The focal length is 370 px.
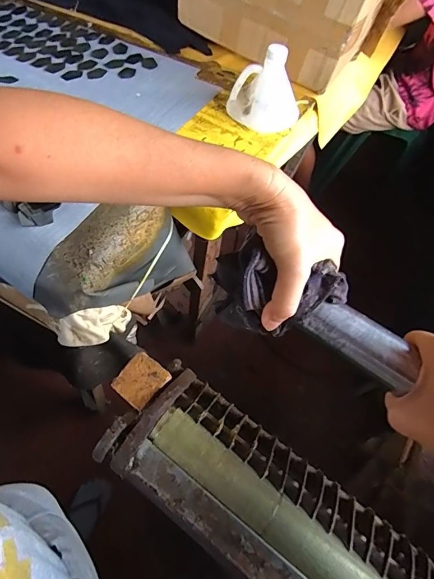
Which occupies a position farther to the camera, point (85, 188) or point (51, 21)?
point (51, 21)

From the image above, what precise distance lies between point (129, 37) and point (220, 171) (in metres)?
0.982

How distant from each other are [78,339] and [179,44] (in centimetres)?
83.8

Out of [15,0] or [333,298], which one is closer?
[333,298]

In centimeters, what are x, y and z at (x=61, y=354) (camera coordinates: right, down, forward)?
(-51.6, 21.1, 117.7)

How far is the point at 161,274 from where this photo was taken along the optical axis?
2.840ft

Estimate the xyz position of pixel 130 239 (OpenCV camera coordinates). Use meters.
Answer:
(-0.160, -0.092, 0.649)

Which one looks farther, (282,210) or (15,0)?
(15,0)

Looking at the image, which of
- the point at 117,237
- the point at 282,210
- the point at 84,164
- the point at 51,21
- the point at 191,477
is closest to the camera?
the point at 84,164

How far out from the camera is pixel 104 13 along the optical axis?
1016 mm

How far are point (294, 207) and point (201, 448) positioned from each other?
0.644ft

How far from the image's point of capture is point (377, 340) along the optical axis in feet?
0.966

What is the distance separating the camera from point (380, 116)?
4.358 ft

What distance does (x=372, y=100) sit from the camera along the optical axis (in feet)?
4.283

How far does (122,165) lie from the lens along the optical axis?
0.227 m

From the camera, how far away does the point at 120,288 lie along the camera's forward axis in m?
0.664

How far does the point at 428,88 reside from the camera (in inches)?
49.66

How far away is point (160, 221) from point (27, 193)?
1.598 feet

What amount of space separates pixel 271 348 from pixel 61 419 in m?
0.840

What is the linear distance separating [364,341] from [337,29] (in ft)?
2.536

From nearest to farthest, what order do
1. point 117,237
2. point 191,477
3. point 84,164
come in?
point 84,164 → point 191,477 → point 117,237

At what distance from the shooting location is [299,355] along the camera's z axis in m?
1.536

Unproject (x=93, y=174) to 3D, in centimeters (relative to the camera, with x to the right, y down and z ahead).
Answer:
(-8.0, -7.4, 22.5)
